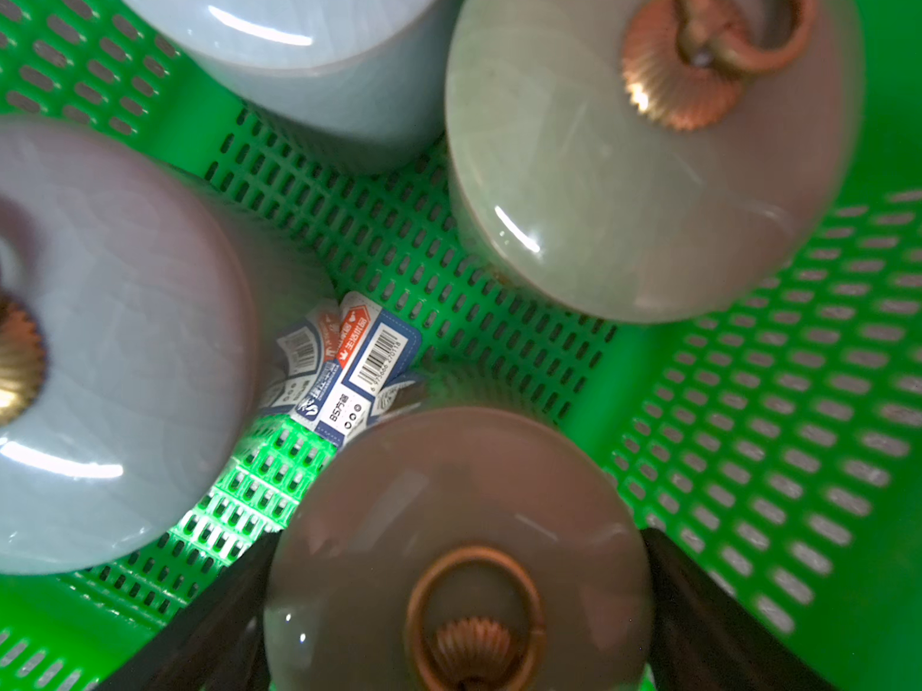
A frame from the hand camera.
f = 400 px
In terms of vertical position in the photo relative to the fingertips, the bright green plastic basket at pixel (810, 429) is further up.
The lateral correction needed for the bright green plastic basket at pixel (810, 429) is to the right.
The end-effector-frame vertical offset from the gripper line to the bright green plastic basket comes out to 0.8 inches up.
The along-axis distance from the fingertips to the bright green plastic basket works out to 0.8 inches.
